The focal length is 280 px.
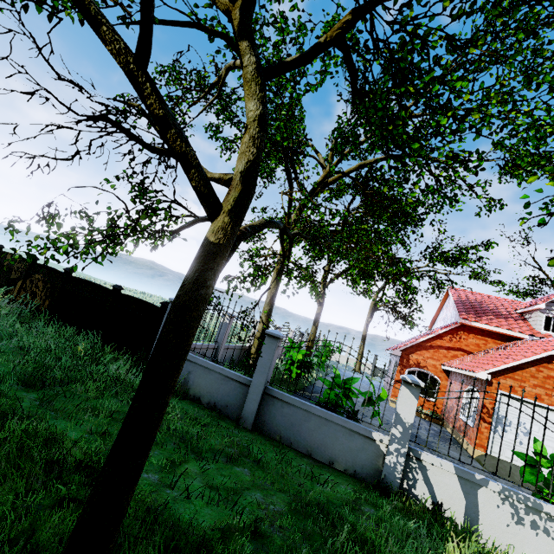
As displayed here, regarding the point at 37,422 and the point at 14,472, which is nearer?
the point at 14,472

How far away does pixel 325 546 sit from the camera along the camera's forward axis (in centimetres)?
360

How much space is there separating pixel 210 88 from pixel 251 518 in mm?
6624

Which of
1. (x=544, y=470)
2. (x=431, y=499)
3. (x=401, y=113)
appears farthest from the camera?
(x=544, y=470)

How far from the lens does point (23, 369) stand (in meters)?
5.88

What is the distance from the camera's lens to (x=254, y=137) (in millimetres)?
2314

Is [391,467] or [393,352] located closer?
[391,467]

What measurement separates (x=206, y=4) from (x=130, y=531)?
9628 millimetres

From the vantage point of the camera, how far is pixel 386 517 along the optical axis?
4.63 m

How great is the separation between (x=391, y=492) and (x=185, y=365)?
564 centimetres

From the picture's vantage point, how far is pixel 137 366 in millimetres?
7949

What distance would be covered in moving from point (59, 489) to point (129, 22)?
5.24 meters

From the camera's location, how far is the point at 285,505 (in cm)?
415

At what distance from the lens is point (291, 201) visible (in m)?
11.4

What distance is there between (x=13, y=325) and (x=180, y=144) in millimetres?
10131

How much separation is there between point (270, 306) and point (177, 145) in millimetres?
11588

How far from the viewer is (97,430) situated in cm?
445

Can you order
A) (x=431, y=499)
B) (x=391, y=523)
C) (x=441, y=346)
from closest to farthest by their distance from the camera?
(x=391, y=523) → (x=431, y=499) → (x=441, y=346)

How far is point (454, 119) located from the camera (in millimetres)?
3250

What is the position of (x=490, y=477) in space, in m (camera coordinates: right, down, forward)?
(7.26, 6.82, 9.43)

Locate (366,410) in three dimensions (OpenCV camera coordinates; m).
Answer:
(4.40, 6.57, 13.60)

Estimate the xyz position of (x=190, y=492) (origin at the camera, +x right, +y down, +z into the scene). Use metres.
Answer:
(-1.19, 2.96, 3.79)

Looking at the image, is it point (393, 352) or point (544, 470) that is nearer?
point (544, 470)
